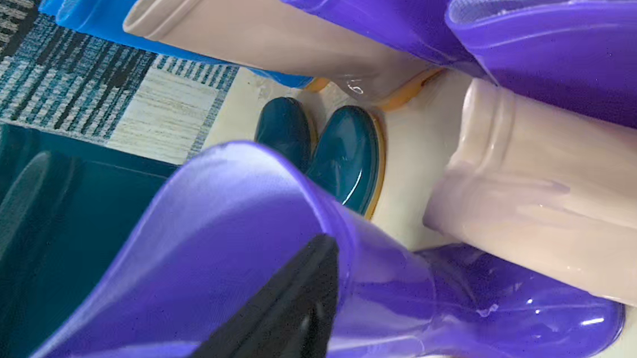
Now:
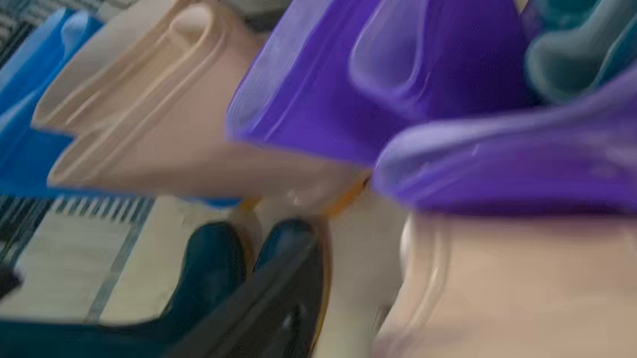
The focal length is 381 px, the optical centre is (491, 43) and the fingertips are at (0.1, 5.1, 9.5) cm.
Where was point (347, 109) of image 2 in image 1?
out of view
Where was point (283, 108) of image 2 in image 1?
out of view
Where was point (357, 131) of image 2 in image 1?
[416, 18]
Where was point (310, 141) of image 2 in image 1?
[363, 19]
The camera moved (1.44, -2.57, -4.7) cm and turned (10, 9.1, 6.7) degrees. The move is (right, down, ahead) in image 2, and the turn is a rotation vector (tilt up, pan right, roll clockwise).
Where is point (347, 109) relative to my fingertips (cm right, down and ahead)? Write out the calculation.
Same point in image 1: out of view, so can't triangulate
Depth ≈ 28.2 cm
Right of the camera ≈ -10.6 cm
Down from the camera ≈ 4.5 cm
From the fingertips = (right, down, depth) - fingertips = (-10.6, 4.5, 28.2) - (0.1, 5.1, 9.5) = (-10.7, -0.6, 18.7) cm
Between the fingers? no
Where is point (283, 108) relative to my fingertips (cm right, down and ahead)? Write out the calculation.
Same point in image 1: out of view, so can't triangulate
Depth ≈ 24.3 cm
Right of the camera ≈ -13.3 cm
Down from the camera ≈ 3.8 cm
From the fingertips = (right, down, depth) - fingertips = (-13.3, 3.8, 24.3) - (0.1, 5.1, 9.5) = (-13.4, -1.3, 14.8) cm
Between the fingers? no
